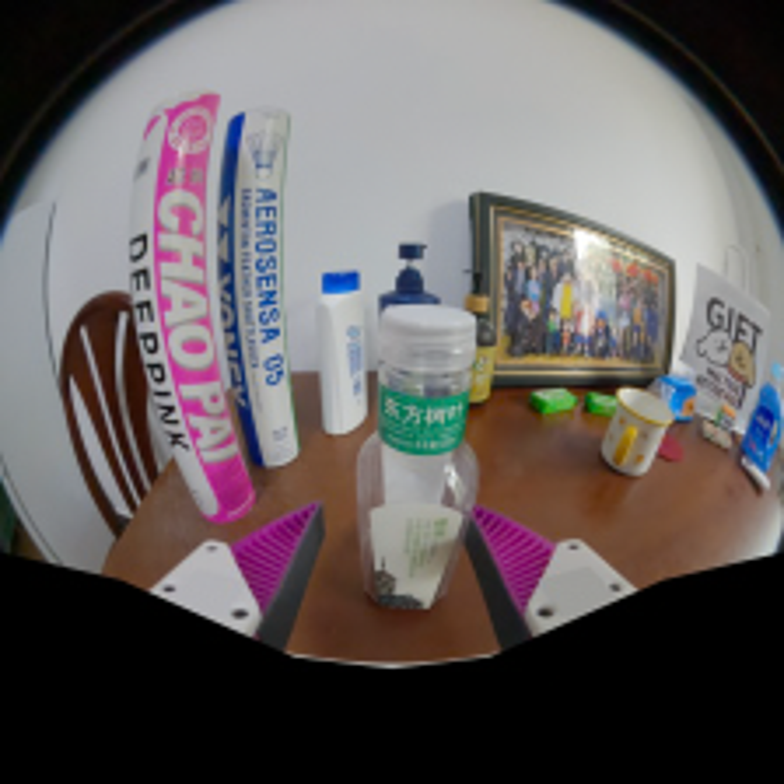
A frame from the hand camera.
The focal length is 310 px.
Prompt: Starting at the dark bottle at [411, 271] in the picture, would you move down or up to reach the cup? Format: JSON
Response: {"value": "down"}

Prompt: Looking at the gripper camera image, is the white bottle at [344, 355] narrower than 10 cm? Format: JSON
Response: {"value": true}

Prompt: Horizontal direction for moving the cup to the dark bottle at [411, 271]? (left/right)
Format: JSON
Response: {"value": "left"}

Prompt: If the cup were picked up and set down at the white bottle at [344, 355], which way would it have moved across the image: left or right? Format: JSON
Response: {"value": "left"}

